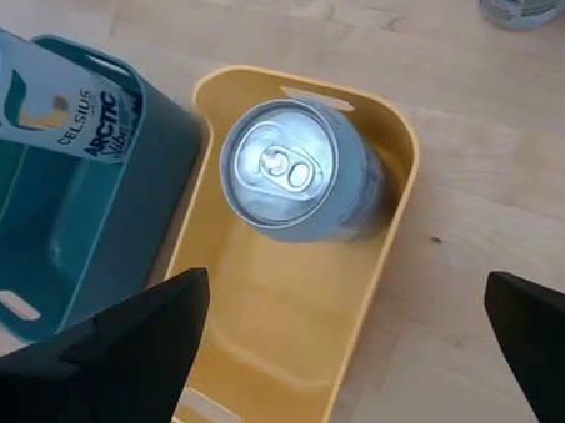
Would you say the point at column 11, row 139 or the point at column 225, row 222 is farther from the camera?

the point at column 225, row 222

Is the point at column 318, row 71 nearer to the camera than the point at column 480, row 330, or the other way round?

the point at column 480, row 330

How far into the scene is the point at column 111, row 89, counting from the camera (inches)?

10.6 inches

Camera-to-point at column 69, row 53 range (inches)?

12.1 inches

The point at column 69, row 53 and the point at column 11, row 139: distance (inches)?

4.6 inches

